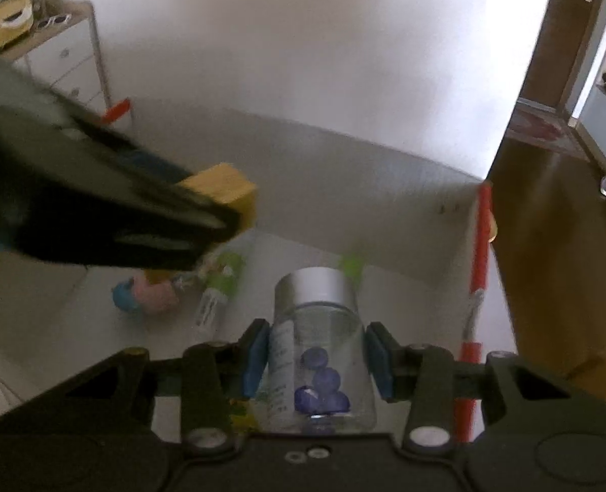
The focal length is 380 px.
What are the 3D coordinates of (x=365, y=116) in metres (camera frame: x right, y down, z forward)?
(0.181, -0.379, 1.053)

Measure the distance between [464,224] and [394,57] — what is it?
832mm

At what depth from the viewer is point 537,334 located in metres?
1.104

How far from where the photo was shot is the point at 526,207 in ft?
5.049

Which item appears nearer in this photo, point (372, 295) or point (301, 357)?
point (301, 357)

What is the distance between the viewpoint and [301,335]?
0.410 ft

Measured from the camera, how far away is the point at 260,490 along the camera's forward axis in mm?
46

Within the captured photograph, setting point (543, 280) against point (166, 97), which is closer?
point (166, 97)

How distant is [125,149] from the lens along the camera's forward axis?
169 millimetres

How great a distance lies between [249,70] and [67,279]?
910mm

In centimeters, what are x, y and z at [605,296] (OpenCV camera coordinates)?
(126.6, 21.8, 120.3)

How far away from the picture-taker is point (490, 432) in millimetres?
54

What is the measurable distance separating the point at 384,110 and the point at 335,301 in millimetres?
1002

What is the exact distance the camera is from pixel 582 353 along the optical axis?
1039mm

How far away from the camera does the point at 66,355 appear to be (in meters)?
0.234

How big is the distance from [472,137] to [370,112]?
320 millimetres

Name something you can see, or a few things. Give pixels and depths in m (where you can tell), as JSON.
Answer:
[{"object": "yellow carton", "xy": [226, 189], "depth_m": 0.195}, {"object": "clear jar", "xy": [323, 351]}]

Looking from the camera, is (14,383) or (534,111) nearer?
(14,383)
